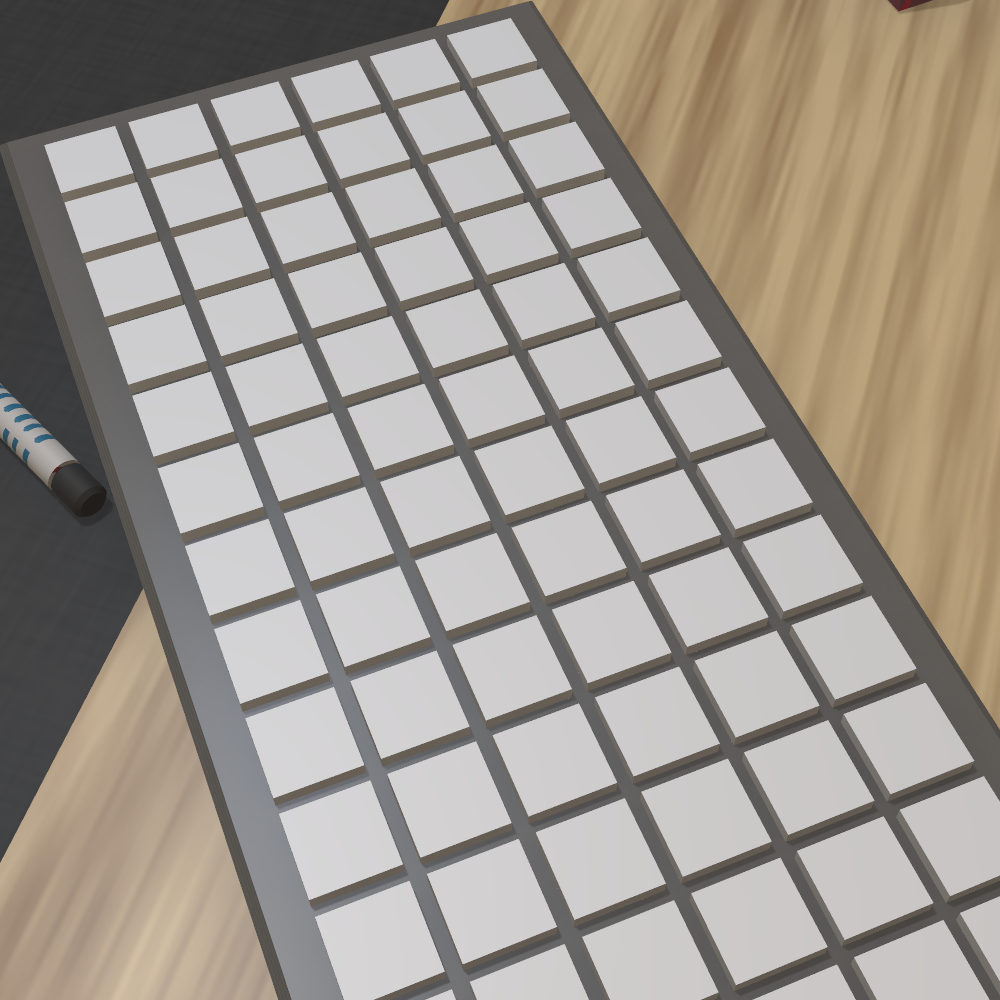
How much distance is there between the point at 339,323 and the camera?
13.11 inches

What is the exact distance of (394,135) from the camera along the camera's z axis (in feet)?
1.190

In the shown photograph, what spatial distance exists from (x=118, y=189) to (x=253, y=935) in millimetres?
165

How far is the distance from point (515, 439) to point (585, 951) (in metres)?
0.100

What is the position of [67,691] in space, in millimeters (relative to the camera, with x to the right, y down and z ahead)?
(-81, 36, 306)

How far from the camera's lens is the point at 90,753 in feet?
0.973

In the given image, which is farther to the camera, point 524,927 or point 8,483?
point 8,483

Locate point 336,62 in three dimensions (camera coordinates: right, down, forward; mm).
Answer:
(-38, -101, 381)

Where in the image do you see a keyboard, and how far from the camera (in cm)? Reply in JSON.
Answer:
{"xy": [502, 552], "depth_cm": 30.0}

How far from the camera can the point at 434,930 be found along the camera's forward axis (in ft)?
0.862

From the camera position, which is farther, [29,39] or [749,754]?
[29,39]

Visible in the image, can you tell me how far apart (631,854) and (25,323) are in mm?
182

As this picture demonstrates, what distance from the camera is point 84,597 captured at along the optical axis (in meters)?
0.318

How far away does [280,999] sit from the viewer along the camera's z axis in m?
0.258

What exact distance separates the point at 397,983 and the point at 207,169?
185 mm

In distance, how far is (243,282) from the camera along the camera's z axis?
0.341 m

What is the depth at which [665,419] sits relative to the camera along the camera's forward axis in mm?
320

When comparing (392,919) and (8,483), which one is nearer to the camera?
(392,919)
